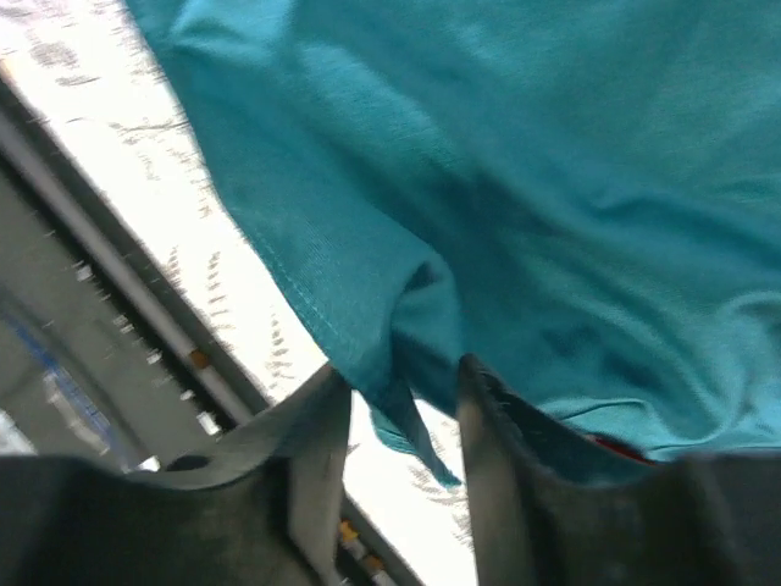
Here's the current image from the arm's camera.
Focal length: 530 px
> distance camera the cloth at (579,189)
156 millimeters.
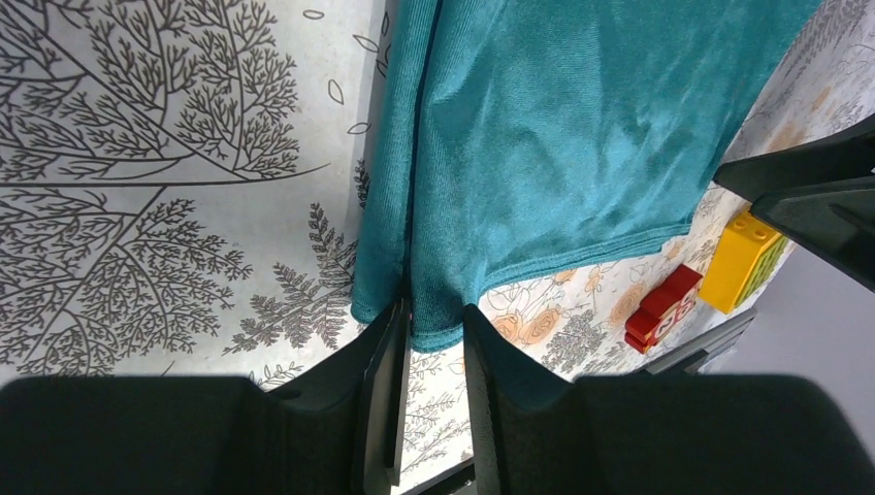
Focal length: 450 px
> distance camera the cloth at (570,103)
163 millimeters.
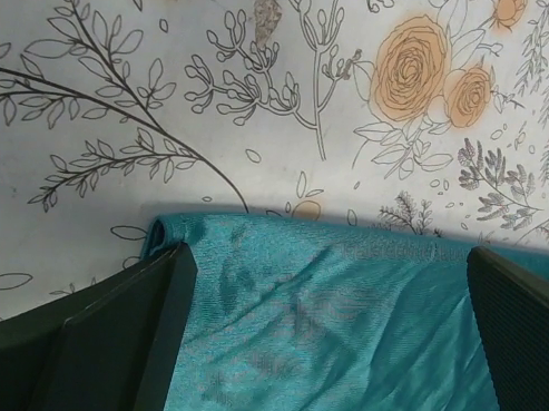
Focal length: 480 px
> distance camera the cloth at (332,363)
230 millimeters.
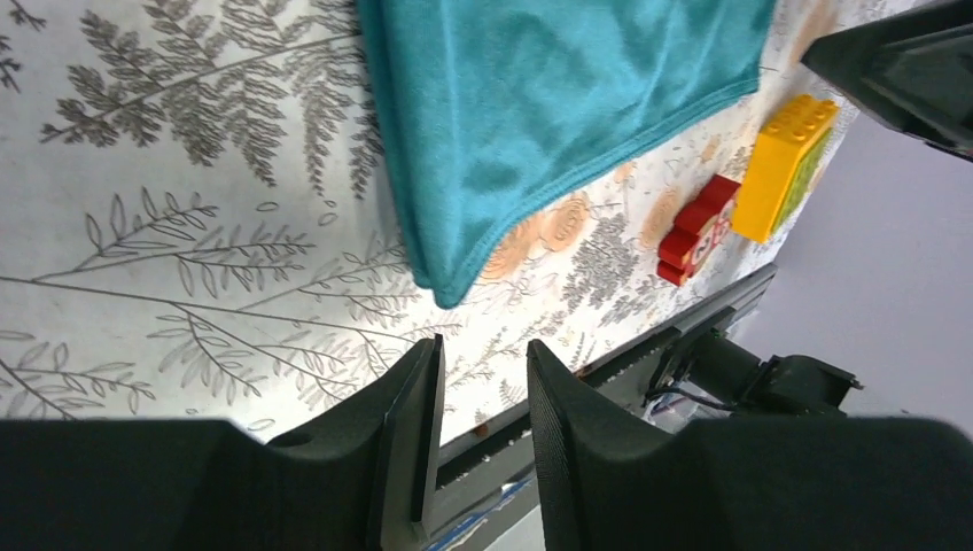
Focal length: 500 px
> distance camera the soft teal-green fabric napkin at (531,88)
155 millimeters.
